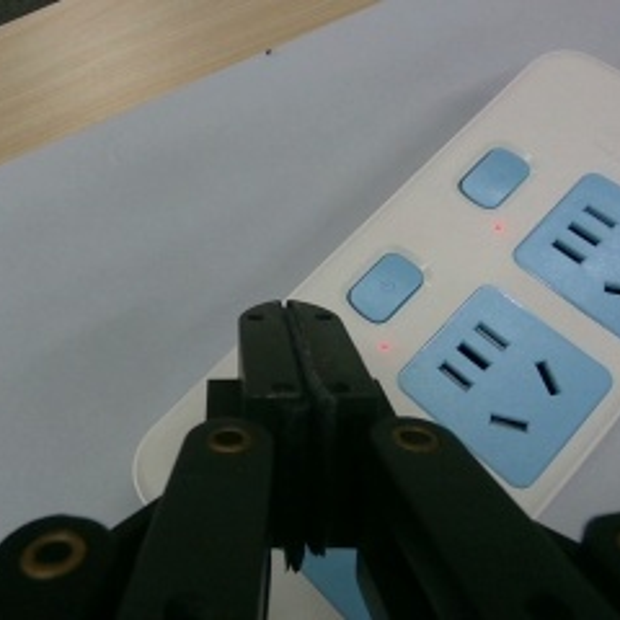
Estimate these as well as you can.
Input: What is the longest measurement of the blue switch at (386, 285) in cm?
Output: 2 centimetres
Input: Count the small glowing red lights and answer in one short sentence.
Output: There are two small glowing red lights.
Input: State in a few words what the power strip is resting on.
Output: A pale grey surface
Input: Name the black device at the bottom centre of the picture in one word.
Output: Gripper
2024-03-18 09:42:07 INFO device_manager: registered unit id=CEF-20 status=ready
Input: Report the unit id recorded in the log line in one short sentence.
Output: The unit id is CEF-20.
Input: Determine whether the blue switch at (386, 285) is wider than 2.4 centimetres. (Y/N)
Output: N
